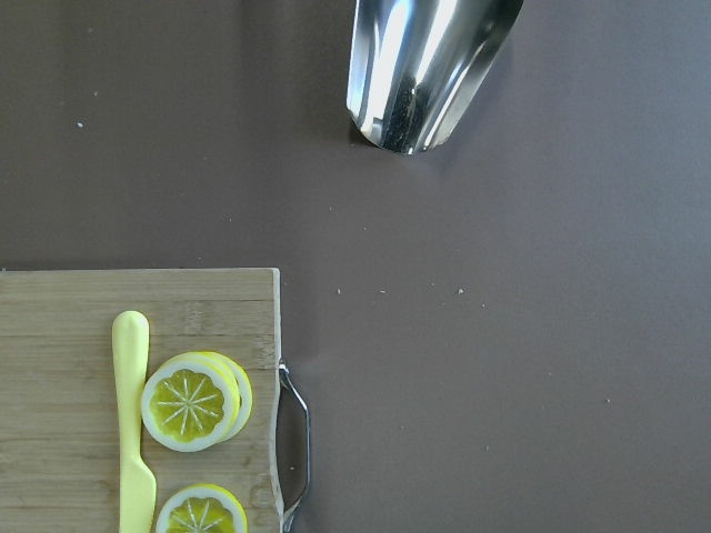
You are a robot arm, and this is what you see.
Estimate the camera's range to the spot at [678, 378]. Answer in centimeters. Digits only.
34.5

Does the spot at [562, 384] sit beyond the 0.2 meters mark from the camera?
yes

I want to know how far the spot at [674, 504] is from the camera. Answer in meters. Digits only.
0.346

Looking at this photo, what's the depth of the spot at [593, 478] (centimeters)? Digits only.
34.7

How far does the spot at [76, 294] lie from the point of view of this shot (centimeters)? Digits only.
33.2

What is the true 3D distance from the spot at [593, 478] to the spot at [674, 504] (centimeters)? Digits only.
5.8

